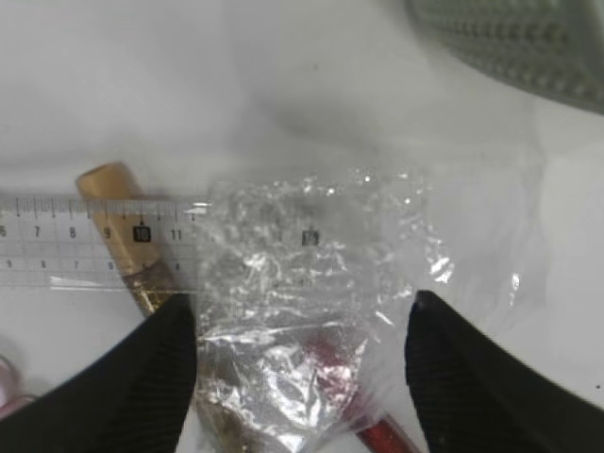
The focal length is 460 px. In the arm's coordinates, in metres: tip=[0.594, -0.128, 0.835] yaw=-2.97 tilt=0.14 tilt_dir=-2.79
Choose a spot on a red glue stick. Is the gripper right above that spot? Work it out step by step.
Red glue stick: pixel (377, 436)
Where the gripper would land: (287, 261)
Error right in the image ≈ 0.035 m
Error up in the image ≈ -0.082 m
Image right, in the arm's axes = (cos(yaw), sin(yaw)) = (cos(-2.97), sin(-2.97)) = (-0.985, -0.171)
Image up, in the arm's axes = (-sin(yaw), cos(yaw)) = (0.171, -0.985)
Move = error right × image right + error up × image up = 0.035 × (-0.985, -0.171) + (-0.082) × (0.171, -0.985) = (-0.048, 0.075) m
Target = tip + move = (0.594, -0.128) + (-0.048, 0.075) = (0.546, -0.053) m
Distance to move = √((-0.048)² + 0.075²) = 0.089 m
Lined up (within 0.02 m)? 0.089 ≥ 0.02, so no
